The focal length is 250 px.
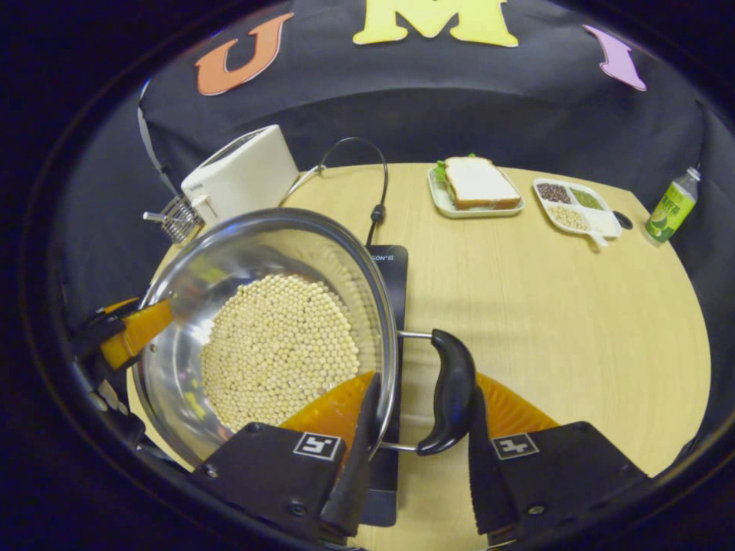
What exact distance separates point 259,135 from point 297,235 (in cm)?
30.9

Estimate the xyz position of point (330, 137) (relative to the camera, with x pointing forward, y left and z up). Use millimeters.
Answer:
(520, 110, 385)

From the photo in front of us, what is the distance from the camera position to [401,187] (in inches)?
16.76

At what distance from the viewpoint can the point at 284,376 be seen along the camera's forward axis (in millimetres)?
191

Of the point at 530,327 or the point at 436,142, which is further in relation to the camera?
the point at 436,142

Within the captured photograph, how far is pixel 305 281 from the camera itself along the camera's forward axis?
241mm

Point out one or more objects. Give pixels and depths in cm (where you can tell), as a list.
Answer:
- pot [230,252]: 23.7 cm
- cooktop [387,268]
- green bottle [670,210]
- sandwich [476,187]: 33.2 cm

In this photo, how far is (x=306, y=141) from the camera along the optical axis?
20.99 inches

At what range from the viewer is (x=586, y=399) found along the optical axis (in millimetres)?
155

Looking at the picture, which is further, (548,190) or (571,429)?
(548,190)

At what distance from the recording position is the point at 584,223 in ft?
0.91

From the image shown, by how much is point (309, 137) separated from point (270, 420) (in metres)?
0.64

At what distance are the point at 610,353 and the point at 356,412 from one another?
307 millimetres

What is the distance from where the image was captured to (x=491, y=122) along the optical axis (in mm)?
418

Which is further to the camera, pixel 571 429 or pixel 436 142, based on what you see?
pixel 436 142

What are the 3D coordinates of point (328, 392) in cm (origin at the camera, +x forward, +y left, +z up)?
(11.8, 2.3, -7.0)

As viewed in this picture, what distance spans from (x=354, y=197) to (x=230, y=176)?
0.23m

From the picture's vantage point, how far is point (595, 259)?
0.25 metres
